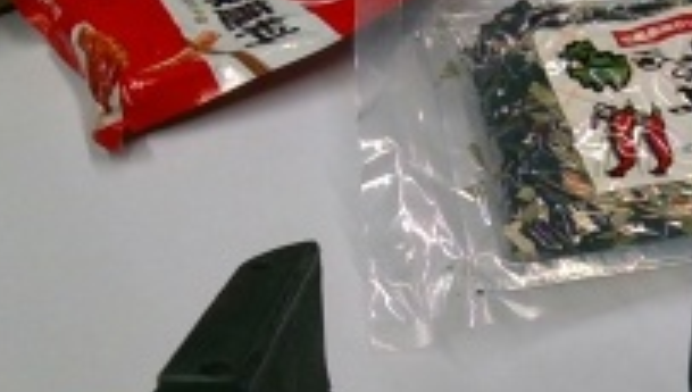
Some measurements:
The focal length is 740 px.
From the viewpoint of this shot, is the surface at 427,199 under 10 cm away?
No.

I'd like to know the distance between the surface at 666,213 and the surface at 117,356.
About 19.1 cm.

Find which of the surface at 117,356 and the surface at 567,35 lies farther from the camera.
The surface at 567,35.

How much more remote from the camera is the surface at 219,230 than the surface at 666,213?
About 4.7 cm.

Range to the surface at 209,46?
About 35.8 cm.

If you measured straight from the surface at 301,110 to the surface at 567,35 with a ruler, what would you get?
About 12.1 cm.

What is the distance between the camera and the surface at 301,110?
About 33.5 cm.

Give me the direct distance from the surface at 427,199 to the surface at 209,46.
About 13.9 cm.

